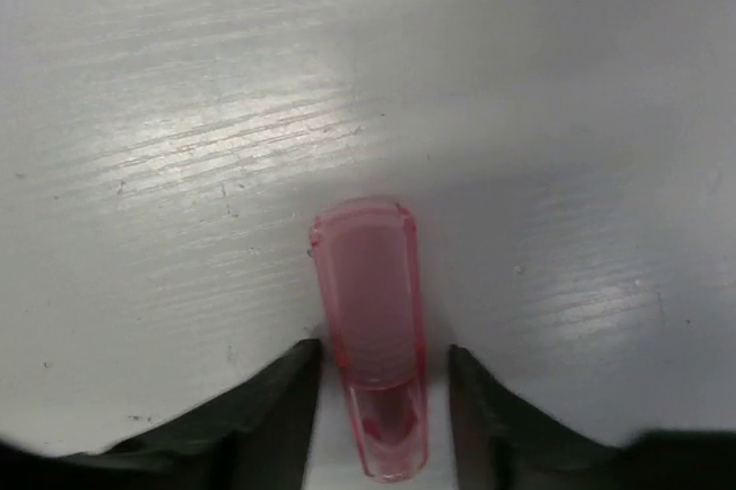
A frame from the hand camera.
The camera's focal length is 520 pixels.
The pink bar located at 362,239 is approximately 25 millimetres in width.
